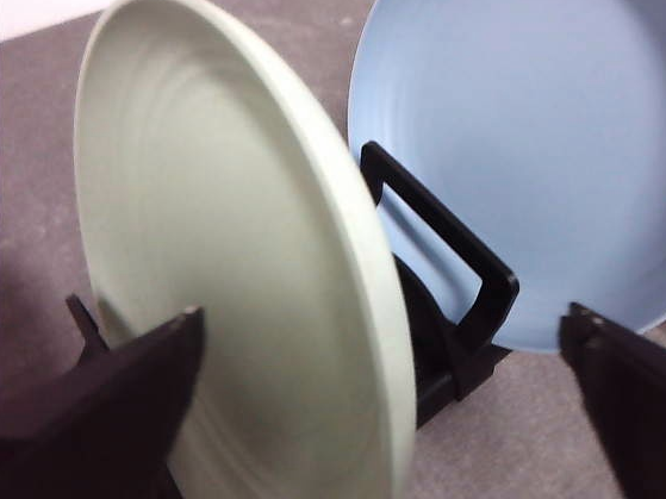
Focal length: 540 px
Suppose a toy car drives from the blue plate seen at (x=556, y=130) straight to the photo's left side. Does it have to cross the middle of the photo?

yes

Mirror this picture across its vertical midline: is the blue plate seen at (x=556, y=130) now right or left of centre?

left

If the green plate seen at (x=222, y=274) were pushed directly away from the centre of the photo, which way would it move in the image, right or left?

left

